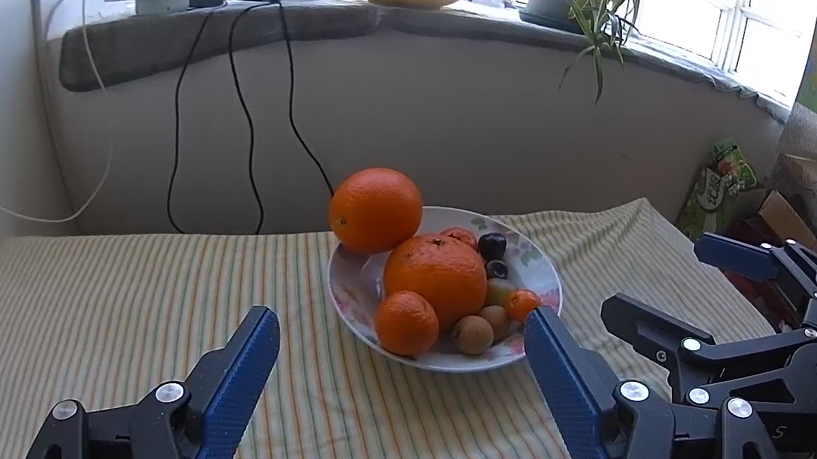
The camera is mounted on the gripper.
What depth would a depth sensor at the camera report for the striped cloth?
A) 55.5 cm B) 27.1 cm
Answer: B
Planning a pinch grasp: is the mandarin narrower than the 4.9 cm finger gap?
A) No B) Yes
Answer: B
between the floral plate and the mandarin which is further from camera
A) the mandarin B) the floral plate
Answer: B
